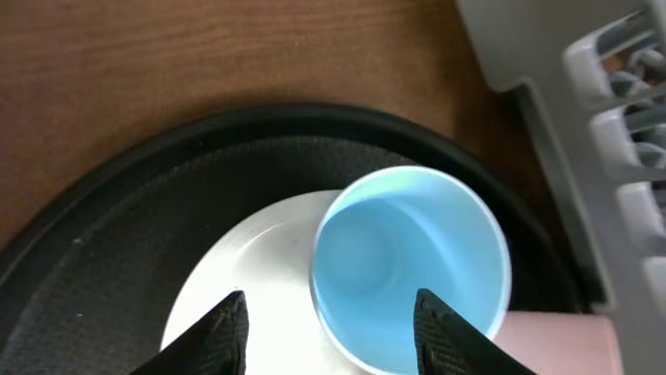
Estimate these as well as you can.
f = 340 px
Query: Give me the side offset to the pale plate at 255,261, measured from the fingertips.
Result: Left by 0.045 meters
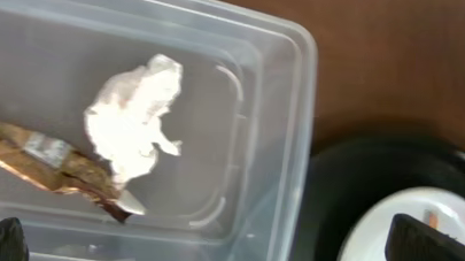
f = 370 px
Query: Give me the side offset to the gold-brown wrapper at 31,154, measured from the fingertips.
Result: Left by 0.139 meters
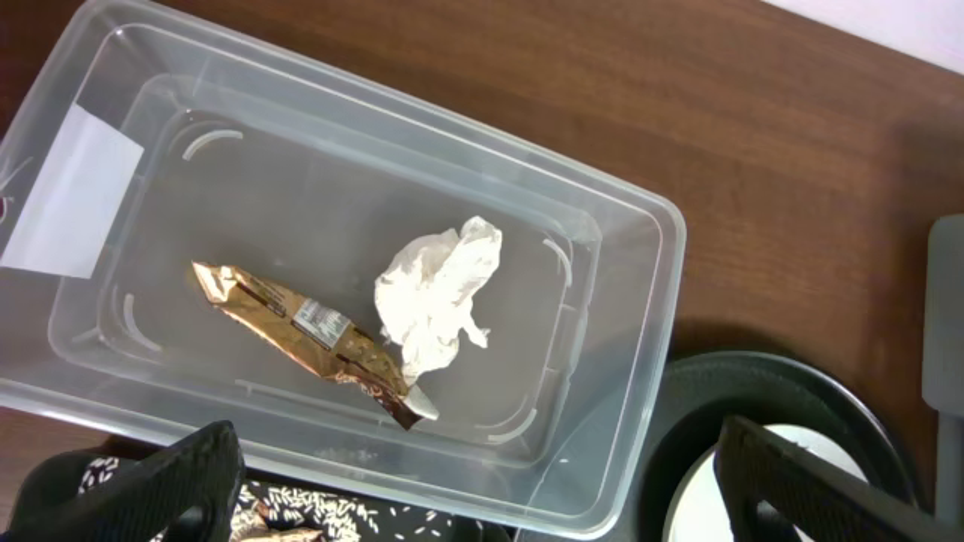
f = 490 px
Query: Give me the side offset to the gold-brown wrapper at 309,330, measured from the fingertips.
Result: Left by 0.105 meters
